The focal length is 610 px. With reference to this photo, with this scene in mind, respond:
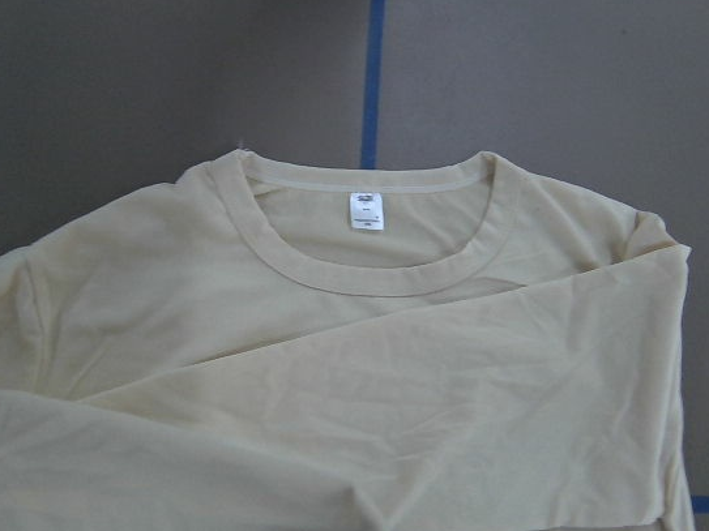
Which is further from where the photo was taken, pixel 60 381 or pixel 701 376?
pixel 701 376

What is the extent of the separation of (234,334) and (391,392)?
98 mm

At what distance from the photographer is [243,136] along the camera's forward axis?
38.2 centimetres

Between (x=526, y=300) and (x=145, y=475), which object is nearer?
(x=145, y=475)

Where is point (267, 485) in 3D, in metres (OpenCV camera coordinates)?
(-0.042, 0.106, 0.292)

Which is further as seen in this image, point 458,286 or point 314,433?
point 458,286

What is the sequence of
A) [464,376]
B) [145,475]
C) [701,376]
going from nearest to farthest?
[145,475] < [464,376] < [701,376]

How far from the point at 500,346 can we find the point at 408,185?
0.117 meters

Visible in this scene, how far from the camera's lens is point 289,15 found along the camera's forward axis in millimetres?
407

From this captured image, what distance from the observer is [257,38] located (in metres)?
0.399

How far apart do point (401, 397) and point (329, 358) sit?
0.048 meters

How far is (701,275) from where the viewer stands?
1.349 ft

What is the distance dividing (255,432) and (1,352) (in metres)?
0.146

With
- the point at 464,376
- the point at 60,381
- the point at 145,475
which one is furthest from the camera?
the point at 464,376

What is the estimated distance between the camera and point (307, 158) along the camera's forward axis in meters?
0.386

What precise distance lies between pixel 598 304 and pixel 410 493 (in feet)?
0.557

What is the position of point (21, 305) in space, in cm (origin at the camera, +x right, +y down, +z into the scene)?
(-18.6, 2.3, 33.5)

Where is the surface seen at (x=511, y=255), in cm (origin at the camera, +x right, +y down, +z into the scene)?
(10.1, -0.7, 39.3)

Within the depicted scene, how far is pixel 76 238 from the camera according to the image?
13.55 inches

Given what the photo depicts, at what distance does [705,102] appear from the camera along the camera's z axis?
1.458 feet

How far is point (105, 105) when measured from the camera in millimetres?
373

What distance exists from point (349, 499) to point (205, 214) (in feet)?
0.601

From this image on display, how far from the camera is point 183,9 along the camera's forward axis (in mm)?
395
